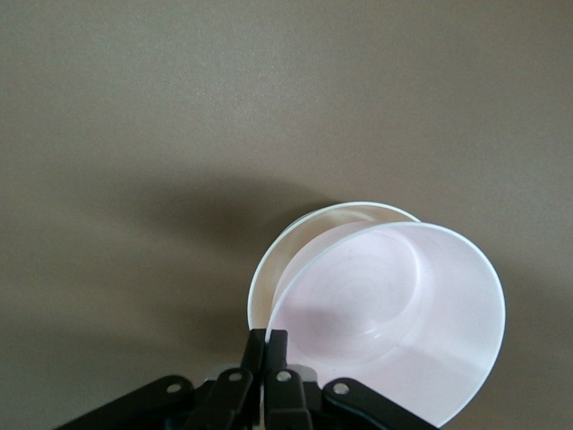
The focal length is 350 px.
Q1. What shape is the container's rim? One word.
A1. Round

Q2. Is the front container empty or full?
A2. It is empty

Q3. Determine whether the spot at x=398, y=309 is located at a distance greater than 500 millimeters from the camera. Write 1 for yes and 0 for no.
A3. 0

Q4. what depth is the white bowl at x=300, y=231 at
(Unit: mm) Tell me briefly.
A4. 220 millimeters.

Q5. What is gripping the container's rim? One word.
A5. Gripper

Q6. So how far is the white bowl at x=300, y=231 from the surface at x=509, y=269? (Unit: mm) Tell me briefly.
A6. Around 161 millimeters.

